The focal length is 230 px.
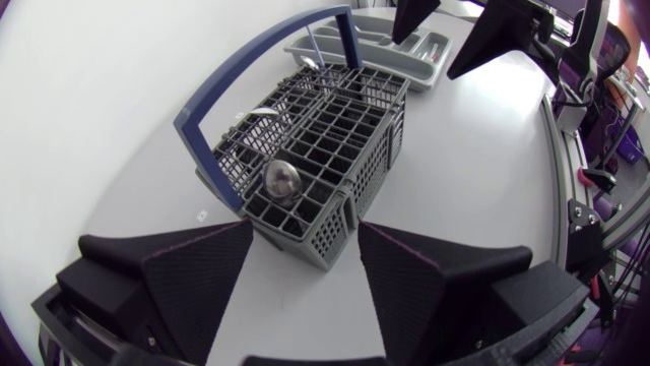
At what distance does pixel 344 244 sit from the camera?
253mm

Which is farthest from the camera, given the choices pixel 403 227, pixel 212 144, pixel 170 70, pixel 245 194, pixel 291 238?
pixel 170 70

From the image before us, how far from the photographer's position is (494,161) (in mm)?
279

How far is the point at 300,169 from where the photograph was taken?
20.4cm

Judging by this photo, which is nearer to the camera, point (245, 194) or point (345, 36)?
point (245, 194)

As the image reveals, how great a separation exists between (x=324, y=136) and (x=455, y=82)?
1.251ft

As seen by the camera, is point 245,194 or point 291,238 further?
point 245,194

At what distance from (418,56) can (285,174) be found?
46.9 cm

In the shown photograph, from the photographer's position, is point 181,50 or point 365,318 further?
point 181,50

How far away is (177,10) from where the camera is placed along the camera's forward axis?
0.45 metres

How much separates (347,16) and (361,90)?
0.09 metres

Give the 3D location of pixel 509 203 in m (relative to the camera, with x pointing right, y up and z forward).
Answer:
(0.270, -0.053, 0.234)

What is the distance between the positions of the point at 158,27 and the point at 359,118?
0.61 m

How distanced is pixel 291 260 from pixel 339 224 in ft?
0.32

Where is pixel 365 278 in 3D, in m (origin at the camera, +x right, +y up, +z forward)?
(0.056, -0.126, 0.233)

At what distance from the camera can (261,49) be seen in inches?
5.59

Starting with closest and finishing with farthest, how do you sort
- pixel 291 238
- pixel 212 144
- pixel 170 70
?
pixel 291 238 → pixel 212 144 → pixel 170 70

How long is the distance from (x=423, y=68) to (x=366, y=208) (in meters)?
0.33

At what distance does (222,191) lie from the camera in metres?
0.16

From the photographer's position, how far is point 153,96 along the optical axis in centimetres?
50.3

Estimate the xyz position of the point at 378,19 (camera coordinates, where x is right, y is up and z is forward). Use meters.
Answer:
(0.185, 0.430, 0.562)

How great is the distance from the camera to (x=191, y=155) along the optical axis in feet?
0.43

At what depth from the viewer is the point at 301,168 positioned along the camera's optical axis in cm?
20.3
